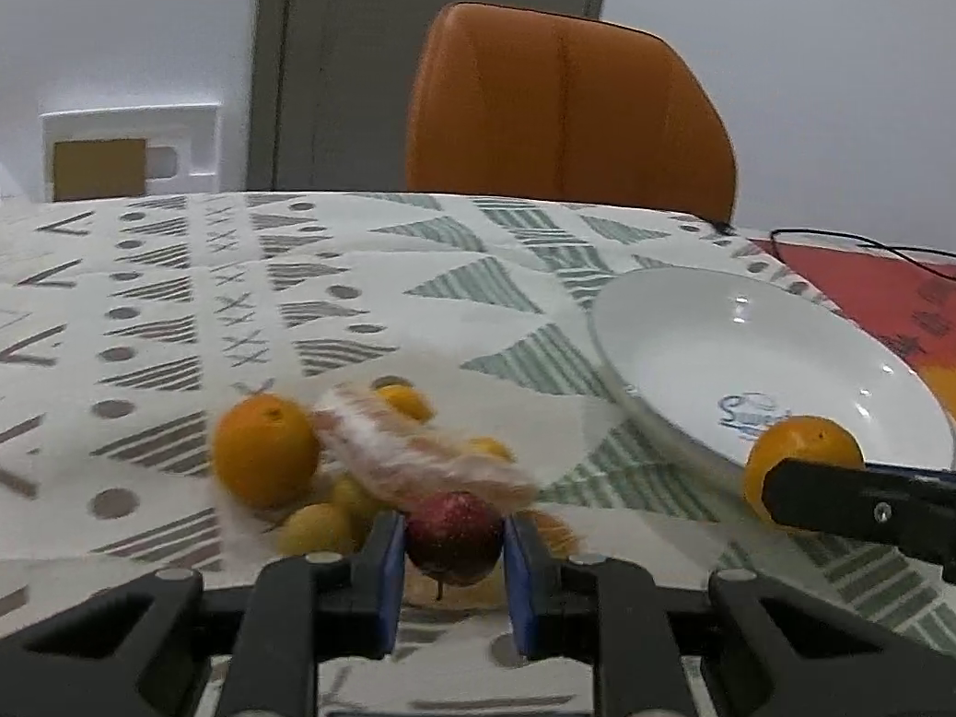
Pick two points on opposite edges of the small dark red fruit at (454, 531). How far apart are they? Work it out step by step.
Actual size ≈ 2.0 cm
Opposite edges: (454, 493), (454, 585)
Apparent size = 585 − 493 = 92 px
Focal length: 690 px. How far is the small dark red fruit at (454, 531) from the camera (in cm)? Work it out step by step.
Distance from the camera = focal length × actual size / apparent size = 690 × 2.0 / 92 = 15.0 cm
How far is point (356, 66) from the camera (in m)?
1.581
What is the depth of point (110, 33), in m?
1.342
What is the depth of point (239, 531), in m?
0.233
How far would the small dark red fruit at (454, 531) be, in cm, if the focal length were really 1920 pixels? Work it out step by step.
Distance from the camera = focal length × actual size / apparent size = 1920 × 2.0 / 92 = 41.7 cm
